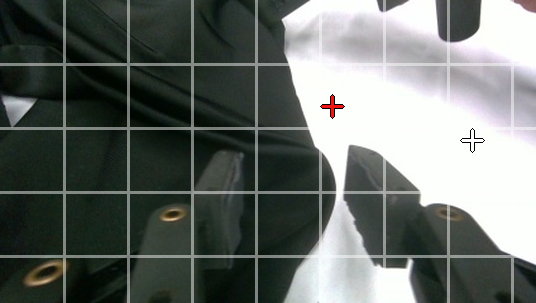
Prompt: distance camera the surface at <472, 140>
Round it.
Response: 7 inches

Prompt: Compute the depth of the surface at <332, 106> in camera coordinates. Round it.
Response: 6 inches

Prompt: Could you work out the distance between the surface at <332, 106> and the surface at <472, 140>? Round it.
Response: 4 inches

